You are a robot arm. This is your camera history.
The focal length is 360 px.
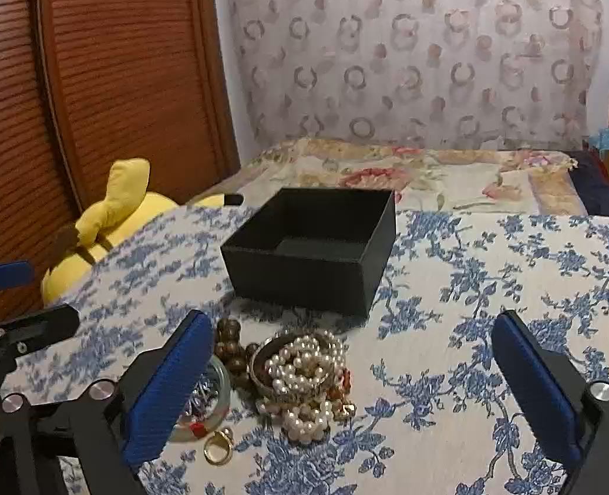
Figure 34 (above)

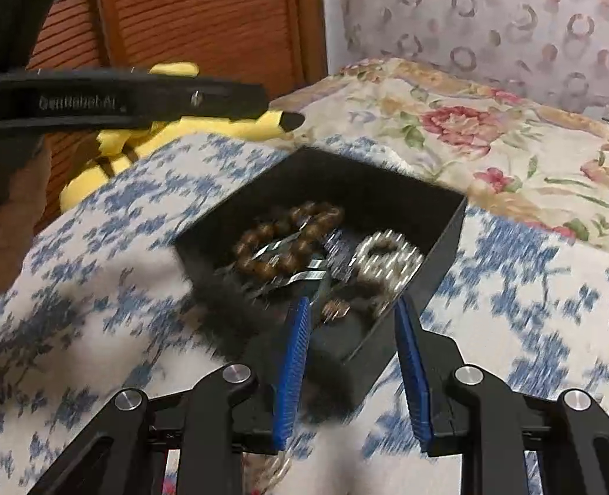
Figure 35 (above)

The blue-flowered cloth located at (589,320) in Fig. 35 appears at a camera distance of 0.18 m.
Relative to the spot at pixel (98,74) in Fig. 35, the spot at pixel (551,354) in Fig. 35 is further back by 0.08 m.
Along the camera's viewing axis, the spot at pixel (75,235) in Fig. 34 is 0.62 m out.
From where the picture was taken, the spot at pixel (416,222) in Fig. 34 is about 0.40 m away.
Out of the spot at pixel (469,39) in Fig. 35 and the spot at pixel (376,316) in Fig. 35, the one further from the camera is the spot at pixel (469,39) in Fig. 35.
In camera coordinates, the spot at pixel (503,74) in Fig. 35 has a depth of 1.58 m.
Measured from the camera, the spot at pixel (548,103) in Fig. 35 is 1.51 m away.
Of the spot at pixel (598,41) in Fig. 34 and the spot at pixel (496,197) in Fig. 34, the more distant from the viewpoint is the spot at pixel (598,41) in Fig. 34.
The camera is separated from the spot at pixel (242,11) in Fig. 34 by 1.99 m.
